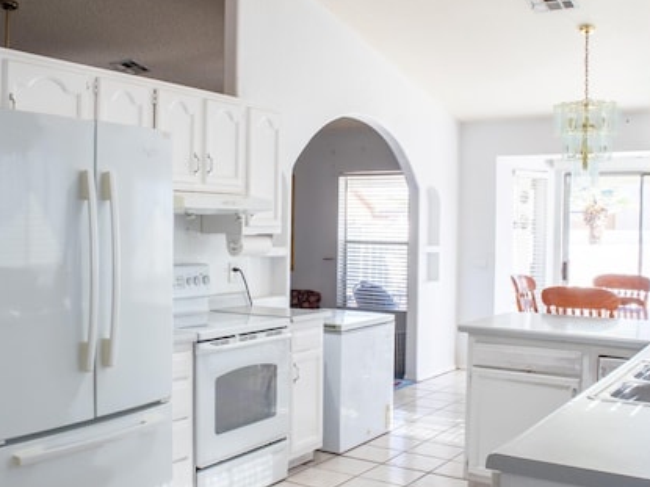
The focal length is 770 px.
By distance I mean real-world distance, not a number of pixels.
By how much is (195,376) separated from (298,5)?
2.62 metres

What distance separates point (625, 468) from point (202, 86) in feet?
20.8

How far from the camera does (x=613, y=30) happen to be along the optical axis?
5140 millimetres

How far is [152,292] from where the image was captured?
9.71 feet

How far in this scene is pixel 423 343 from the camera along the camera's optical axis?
6.98 metres

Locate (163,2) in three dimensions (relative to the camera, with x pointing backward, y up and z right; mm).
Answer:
(-4977, 1574, -1053)

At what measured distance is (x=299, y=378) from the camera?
4.35 meters

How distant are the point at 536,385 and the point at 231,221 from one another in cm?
178

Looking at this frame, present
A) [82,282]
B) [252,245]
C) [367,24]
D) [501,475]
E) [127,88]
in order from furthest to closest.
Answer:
[367,24] → [252,245] → [127,88] → [82,282] → [501,475]

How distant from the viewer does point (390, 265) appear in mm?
8159

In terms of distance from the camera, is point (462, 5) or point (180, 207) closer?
point (180, 207)

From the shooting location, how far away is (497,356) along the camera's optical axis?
372 cm

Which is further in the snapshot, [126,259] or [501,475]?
[126,259]

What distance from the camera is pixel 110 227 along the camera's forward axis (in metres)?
2.73

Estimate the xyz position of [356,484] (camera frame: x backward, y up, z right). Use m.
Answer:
(-4.12, -1.29, 0.16)

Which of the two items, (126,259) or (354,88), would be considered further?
(354,88)

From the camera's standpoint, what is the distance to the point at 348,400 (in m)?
4.73

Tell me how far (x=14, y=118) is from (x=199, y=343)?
1.43m

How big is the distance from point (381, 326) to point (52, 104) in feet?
8.84

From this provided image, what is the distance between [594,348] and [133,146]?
218cm

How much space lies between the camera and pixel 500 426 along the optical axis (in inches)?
147

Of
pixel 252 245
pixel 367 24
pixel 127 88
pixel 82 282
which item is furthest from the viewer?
pixel 367 24

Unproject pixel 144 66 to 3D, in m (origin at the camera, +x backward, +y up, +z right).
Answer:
(-6.49, 1.51, -1.54)
